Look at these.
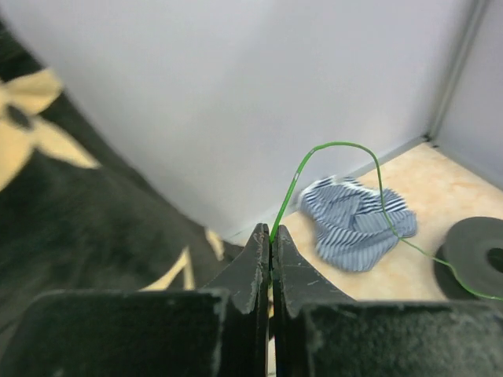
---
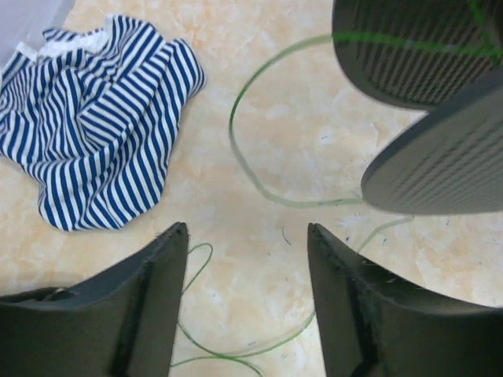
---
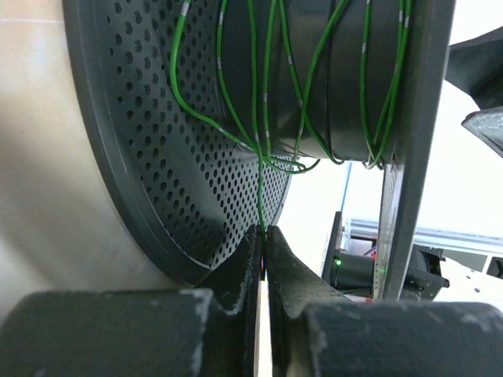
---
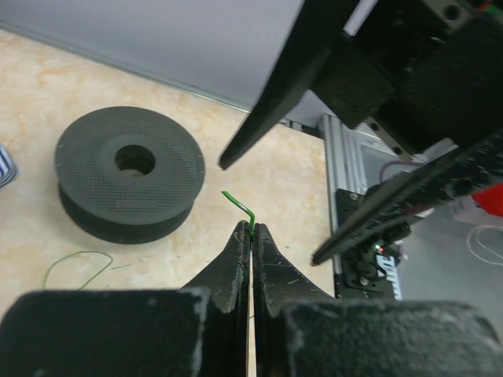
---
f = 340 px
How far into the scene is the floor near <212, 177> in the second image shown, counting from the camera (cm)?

35.3

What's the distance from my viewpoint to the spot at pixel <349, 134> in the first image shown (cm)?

77.8

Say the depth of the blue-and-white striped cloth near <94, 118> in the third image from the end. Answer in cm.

32.7

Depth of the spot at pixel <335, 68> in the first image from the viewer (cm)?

63.3

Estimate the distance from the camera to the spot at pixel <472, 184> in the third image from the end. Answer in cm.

11.0

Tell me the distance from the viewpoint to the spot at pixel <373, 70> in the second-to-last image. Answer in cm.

10.1

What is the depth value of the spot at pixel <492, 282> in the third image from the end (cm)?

30.4

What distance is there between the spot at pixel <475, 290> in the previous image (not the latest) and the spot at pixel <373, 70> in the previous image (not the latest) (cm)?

44.7

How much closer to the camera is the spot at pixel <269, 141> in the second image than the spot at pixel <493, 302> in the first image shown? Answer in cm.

16.7

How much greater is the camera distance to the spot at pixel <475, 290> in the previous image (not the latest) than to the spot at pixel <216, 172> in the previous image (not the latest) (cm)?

30.1

